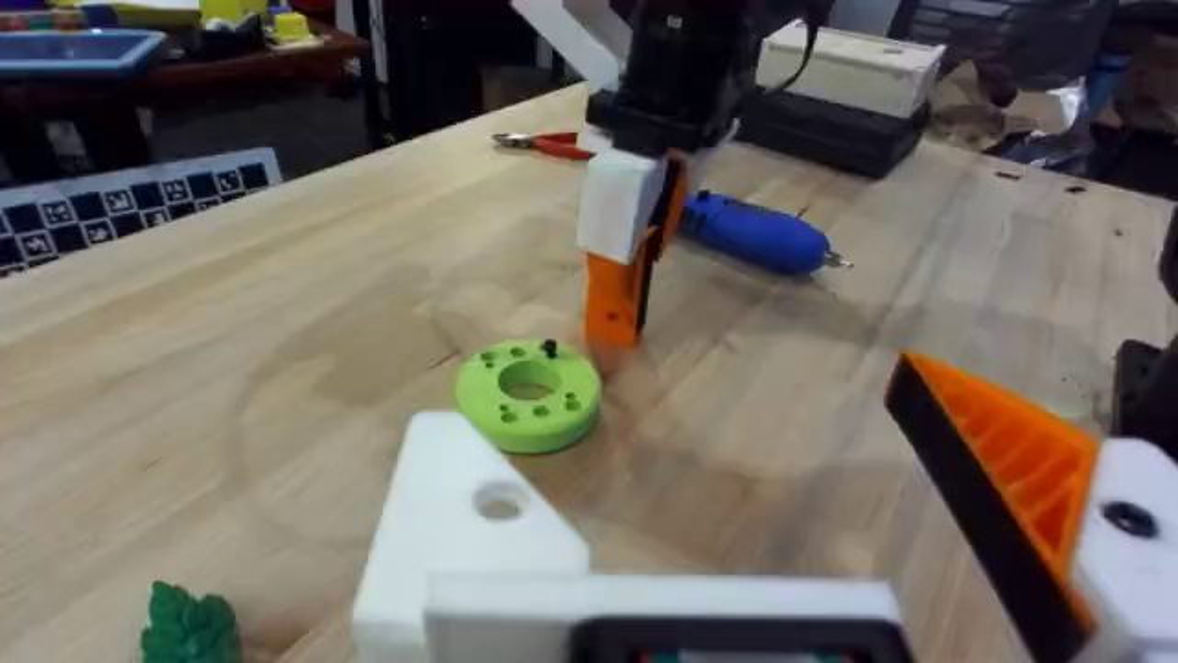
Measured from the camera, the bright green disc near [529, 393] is 42 cm away.
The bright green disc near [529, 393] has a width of 9 cm.
